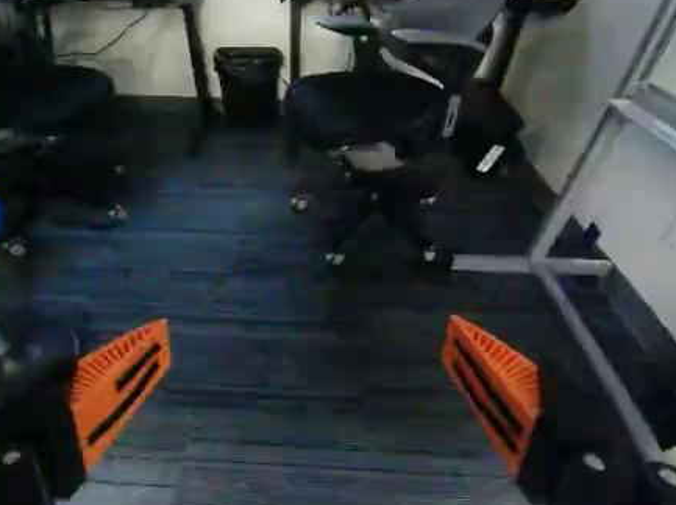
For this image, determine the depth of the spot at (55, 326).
~1023 mm
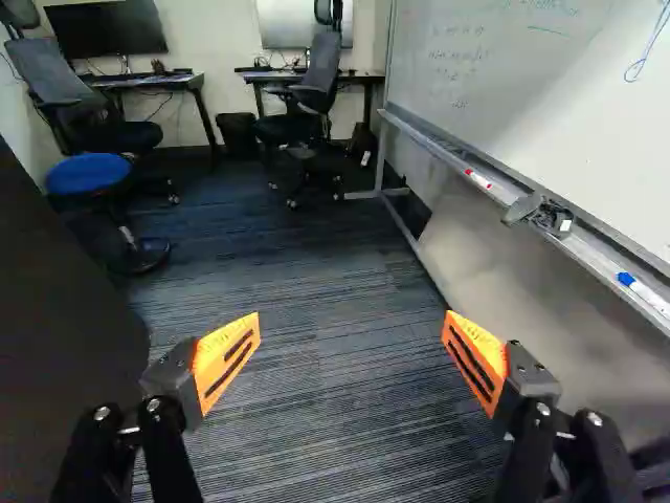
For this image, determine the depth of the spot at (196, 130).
~2731 mm
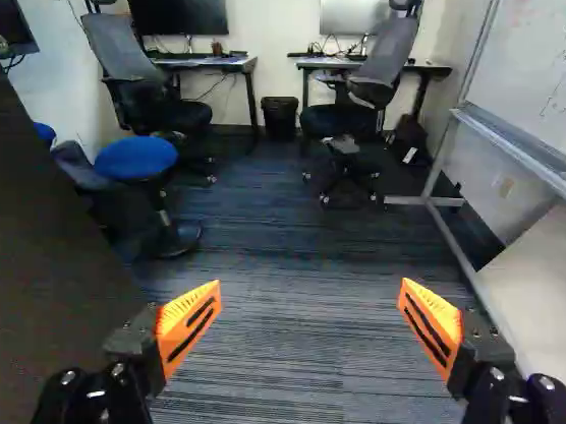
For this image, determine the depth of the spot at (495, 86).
~994 mm
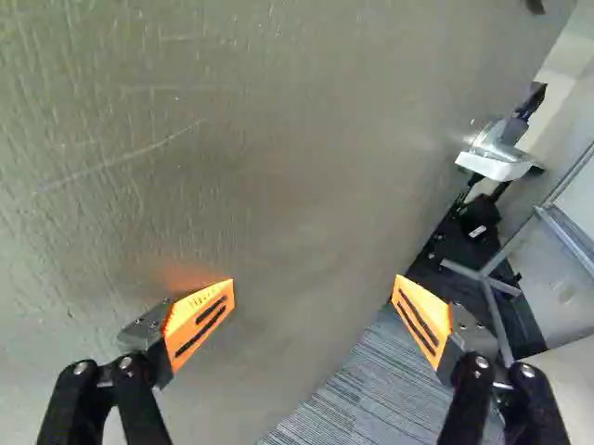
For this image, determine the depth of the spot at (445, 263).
~1668 mm
